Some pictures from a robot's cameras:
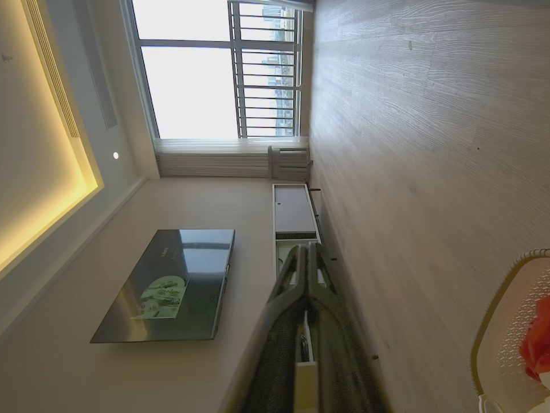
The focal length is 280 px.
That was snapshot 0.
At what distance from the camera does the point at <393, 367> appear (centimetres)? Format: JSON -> {"result_cm": 118}
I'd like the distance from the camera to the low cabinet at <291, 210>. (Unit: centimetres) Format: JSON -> {"result_cm": 240}
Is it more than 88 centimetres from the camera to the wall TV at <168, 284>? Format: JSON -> {"result": true}
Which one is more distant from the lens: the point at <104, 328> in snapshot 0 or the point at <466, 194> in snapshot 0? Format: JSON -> {"result": "point at <104, 328> in snapshot 0"}
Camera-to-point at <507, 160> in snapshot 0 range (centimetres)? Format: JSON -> {"result_cm": 53}
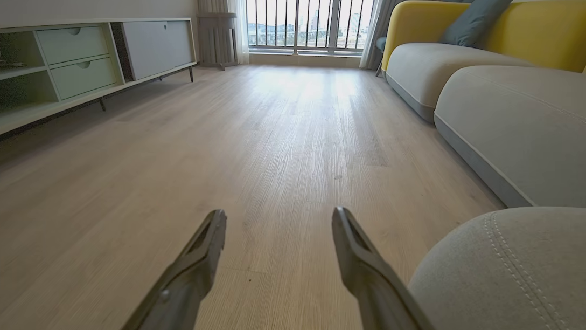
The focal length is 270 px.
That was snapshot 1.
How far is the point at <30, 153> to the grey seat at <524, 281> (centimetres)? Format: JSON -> {"result_cm": 160}
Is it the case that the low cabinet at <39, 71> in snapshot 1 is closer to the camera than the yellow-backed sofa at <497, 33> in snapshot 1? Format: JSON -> {"result": true}
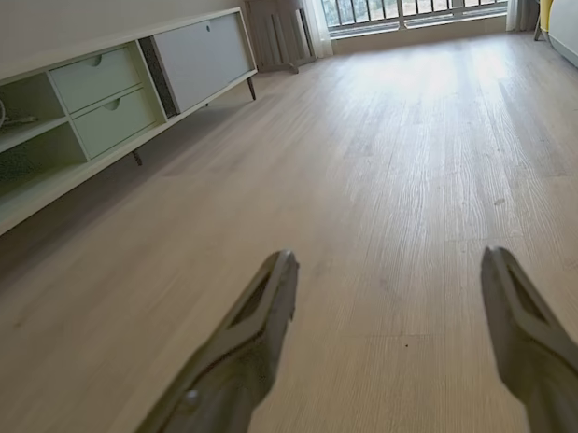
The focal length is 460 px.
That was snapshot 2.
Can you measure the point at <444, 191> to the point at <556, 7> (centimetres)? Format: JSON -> {"result_cm": 161}
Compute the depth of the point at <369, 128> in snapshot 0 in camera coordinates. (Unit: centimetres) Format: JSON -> {"result_cm": 138}
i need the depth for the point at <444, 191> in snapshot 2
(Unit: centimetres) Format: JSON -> {"result_cm": 122}
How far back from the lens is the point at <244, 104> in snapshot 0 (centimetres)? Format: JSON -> {"result_cm": 399}
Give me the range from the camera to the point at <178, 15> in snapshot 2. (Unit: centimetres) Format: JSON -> {"result_cm": 267}
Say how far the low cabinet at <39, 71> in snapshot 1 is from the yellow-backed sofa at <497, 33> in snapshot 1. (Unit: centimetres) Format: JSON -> {"result_cm": 253}
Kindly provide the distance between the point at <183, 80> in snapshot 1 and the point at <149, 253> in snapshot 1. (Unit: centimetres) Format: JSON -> {"result_cm": 218}
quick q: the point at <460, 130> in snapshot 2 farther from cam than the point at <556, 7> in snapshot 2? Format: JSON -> {"result": false}
